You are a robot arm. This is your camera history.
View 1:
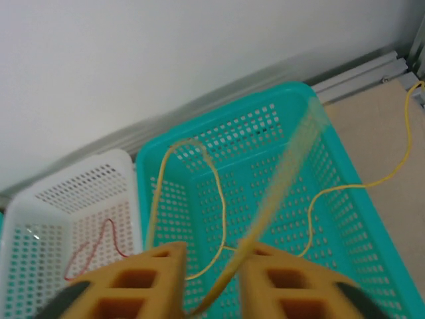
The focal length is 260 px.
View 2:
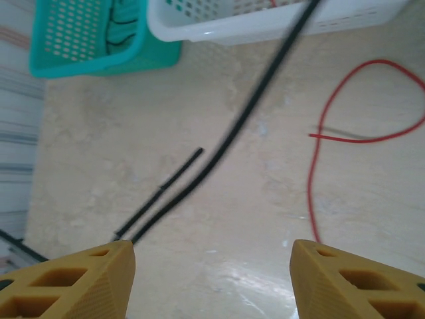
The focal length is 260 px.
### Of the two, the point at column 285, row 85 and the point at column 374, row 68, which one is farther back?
point at column 285, row 85

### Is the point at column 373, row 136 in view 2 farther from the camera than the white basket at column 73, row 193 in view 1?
Nope

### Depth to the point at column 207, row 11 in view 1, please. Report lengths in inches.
13.4

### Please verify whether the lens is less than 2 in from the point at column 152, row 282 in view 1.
Nope

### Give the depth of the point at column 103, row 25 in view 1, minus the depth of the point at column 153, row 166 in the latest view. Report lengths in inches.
-3.0

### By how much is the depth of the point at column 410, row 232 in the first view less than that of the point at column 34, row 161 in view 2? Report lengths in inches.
13.0

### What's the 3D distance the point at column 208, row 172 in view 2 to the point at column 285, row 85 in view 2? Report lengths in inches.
5.6

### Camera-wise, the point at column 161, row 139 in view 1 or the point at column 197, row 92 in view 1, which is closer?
point at column 161, row 139 in view 1

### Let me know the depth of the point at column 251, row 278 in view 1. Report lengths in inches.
2.7

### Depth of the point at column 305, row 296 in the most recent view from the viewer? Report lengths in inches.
3.2

